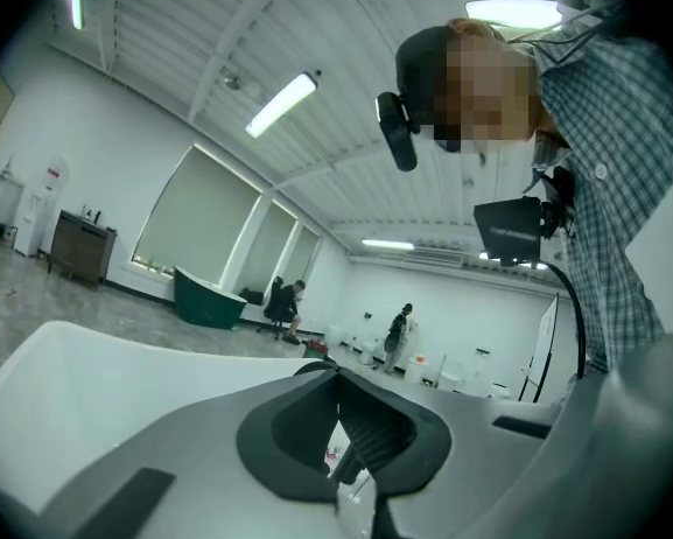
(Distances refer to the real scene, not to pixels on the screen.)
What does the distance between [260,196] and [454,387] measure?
5.563 m

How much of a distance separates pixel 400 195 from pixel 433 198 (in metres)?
0.545

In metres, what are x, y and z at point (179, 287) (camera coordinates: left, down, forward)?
(2.298, 0.234, 2.028)

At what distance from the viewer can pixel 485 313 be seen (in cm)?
325.5

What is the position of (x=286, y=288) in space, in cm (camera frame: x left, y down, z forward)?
(100.8, 38.3, 342.3)

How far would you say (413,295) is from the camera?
171.26 inches

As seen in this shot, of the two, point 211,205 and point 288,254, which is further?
point 288,254

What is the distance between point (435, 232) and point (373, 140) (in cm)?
198.2

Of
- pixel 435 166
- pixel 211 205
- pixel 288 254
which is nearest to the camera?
pixel 435 166

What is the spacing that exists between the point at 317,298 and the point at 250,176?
3432 millimetres

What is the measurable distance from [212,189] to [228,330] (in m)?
2.616

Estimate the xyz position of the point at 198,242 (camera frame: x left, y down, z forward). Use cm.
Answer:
(253.4, -54.1, 273.2)

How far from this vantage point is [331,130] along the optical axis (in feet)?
6.644

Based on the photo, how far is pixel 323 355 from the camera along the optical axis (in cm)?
226.9

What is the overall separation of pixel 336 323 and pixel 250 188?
4.484 metres

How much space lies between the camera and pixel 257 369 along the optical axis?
81.0 cm

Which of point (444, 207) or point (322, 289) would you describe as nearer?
point (444, 207)

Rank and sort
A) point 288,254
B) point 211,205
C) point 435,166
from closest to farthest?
point 435,166 < point 211,205 < point 288,254

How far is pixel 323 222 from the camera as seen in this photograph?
440.8cm

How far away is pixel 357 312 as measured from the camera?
199.24 inches

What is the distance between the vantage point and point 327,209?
413.6 centimetres

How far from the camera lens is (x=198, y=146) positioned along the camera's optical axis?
2328 mm
